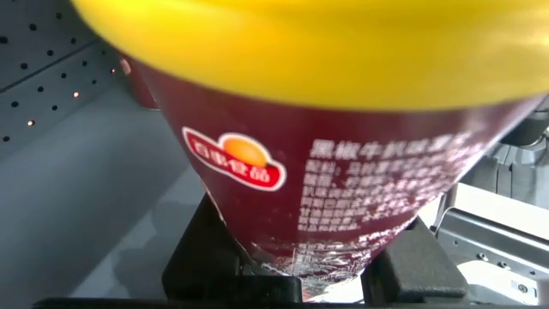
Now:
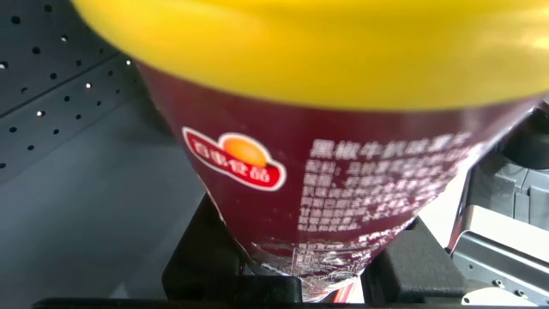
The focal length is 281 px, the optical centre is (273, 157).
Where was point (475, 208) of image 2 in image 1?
[460, 185]
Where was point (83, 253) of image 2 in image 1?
[61, 239]
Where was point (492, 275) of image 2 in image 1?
[477, 249]
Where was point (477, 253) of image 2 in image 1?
[462, 229]
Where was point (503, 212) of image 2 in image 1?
[486, 187]
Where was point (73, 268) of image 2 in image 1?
[51, 253]
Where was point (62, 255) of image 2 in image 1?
[39, 241]
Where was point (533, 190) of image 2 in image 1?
[514, 165]
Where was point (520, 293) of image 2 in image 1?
[503, 265]
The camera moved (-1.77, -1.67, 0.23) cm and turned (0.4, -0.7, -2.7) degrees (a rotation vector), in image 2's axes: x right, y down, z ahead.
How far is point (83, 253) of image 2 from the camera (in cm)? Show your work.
Match in image 1: (61, 239)
Lens distortion: small
Without the rotation = (61, 239) rotated by (-0.4, 0.7, 2.7) degrees = (62, 230)
Disparity in y = 230 - 253 = -23 px
Pixels from centre = 230 - 157 = 73 px
Depth = (focal length * move down - pixels from centre * move ahead) / disparity = (281 * (-1.67) - 73 * 0.23) / (-23) = (-469.27 - 16.79) / (-23) = -486.06 / (-23) = 21.1 cm
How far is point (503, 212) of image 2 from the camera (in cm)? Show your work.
Match in image 1: (486, 187)
Lens distortion: small
Without the rotation = (486, 187) rotated by (-0.4, 0.7, 2.7) degrees = (490, 199)
Disparity in x = 490 - 503 = -13 px
Pixels from centre = 490 - 273 = 217 px
Depth = (focal length * move right - pixels from centre * move ahead) / disparity = (281 * (-1.77) - 217 * 0.23) / (-13) = (-497.37 - 49.91) / (-13) = -547.28 / (-13) = 42.1 cm
